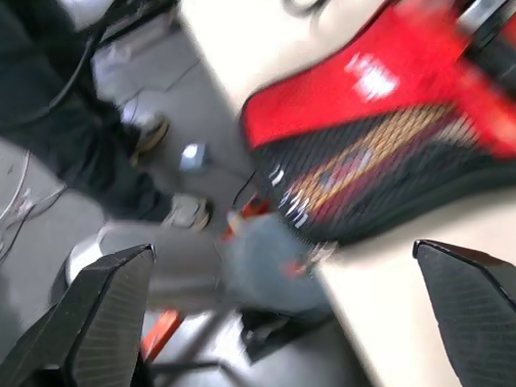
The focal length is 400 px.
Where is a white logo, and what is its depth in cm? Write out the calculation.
Position in the image: (376, 83)
Opposite edges: (357, 90), (383, 64)
Apparent size = sqrt((383 - 357)^2 + (90 - 64)^2) = 37 px
Real size: about 2.2 cm
Distance from the camera = focal length * real size / apparent size = 400 * 2.2 / 37 = 23.8 cm
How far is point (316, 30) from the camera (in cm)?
29.3
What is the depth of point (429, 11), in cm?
23.3
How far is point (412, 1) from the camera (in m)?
0.240
